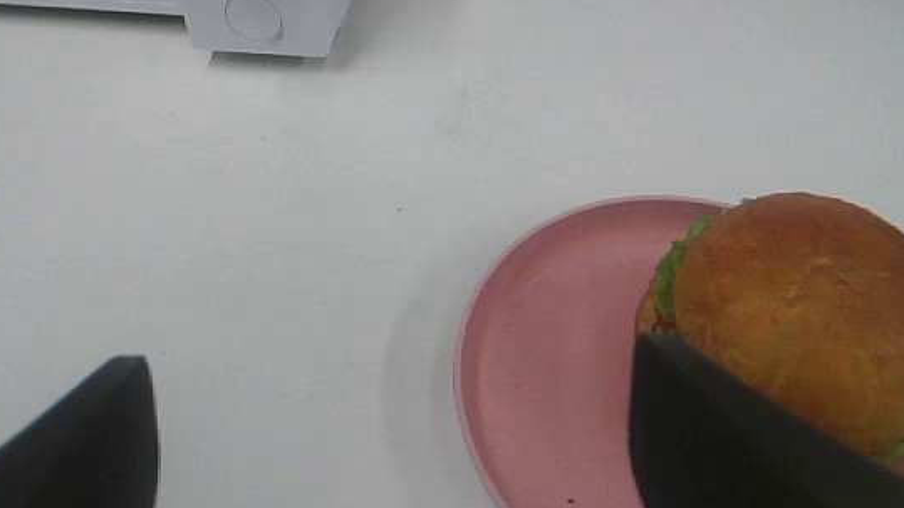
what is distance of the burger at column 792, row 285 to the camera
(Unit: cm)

Around 29.9 centimeters.

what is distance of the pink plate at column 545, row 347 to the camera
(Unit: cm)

Around 39.8 centimeters.

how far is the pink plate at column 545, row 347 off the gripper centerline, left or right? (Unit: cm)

Right by 8.3 centimeters.

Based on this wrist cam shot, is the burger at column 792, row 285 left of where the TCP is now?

No.

